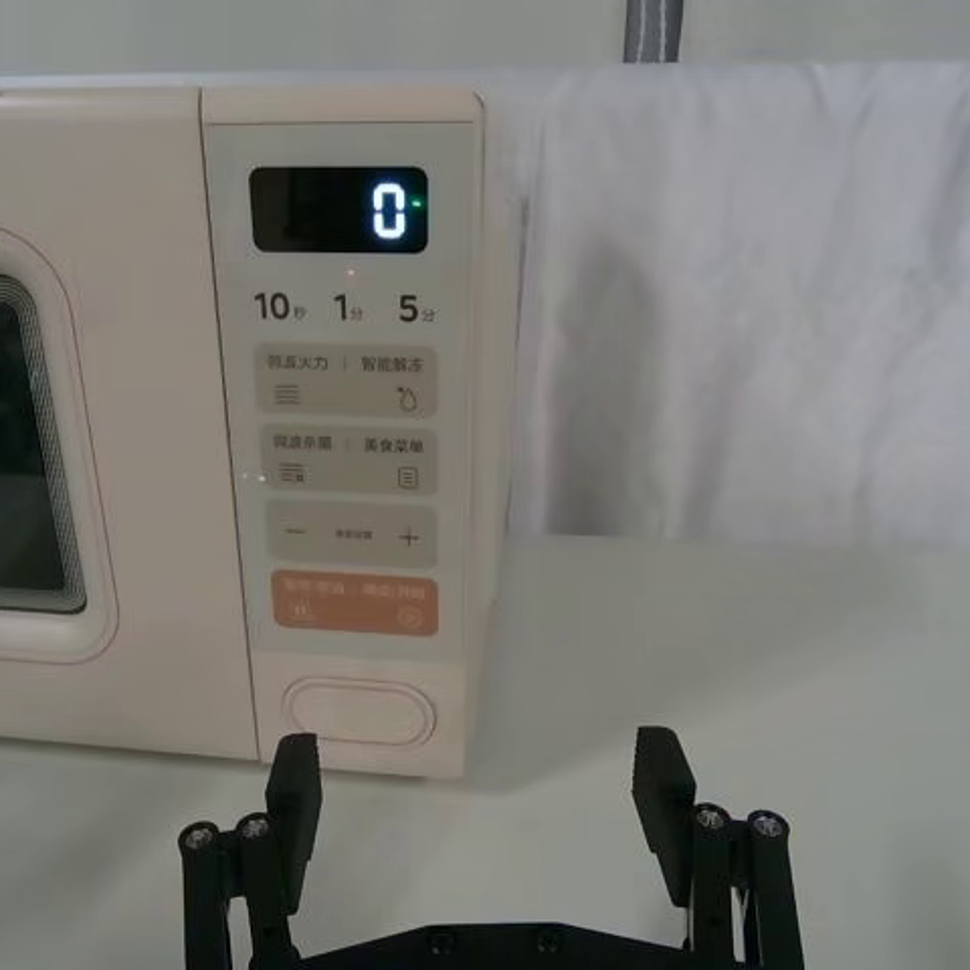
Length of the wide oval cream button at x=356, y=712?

2.2 inches.

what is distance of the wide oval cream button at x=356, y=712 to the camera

11.7 inches.

